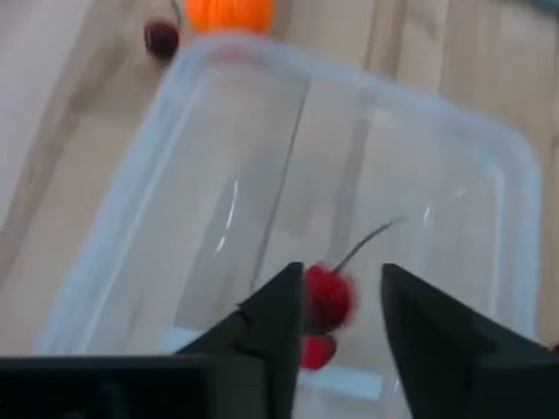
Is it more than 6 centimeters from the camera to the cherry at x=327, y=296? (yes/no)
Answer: yes
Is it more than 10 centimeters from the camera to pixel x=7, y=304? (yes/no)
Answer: yes
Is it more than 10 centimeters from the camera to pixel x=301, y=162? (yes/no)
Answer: yes
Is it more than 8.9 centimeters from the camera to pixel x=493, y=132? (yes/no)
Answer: yes
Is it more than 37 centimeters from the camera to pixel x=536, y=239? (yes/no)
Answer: no
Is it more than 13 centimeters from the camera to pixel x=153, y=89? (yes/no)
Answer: yes
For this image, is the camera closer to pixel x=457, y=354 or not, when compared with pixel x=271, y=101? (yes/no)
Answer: yes
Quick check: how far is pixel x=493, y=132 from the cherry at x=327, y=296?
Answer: Pixel x=493, y=132 and the cherry at x=327, y=296 are 11.4 centimeters apart.
